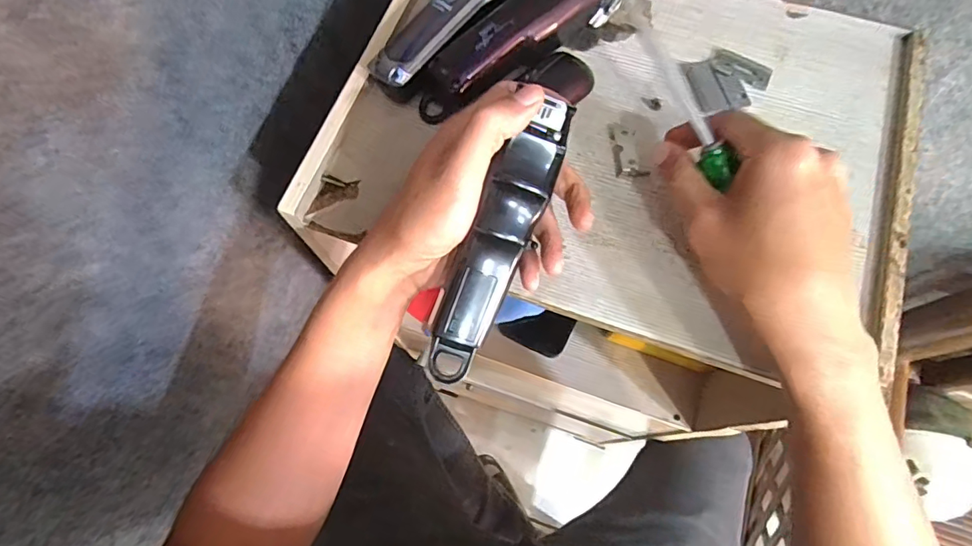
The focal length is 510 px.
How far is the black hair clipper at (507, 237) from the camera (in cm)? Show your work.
Edge pixels: (554, 96), (443, 384)
Physical size ≈ 18.3 cm
Size in the image = sqrt((554 - 443)^2 + (384 - 96)^2) = 309 px
Depth = focal length * physical size / size in the image = 510 * 18.3 / 309 = 30.2 cm
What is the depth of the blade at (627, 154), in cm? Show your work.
Edge pixels: (622, 125), (632, 177)
Physical size ≈ 3.8 cm
Size in the image = sqrt((632 - 622)^2 + (177 - 125)^2) = 53 px
Depth = focal length * physical size / size in the image = 510 * 3.8 / 53 = 36.6 cm
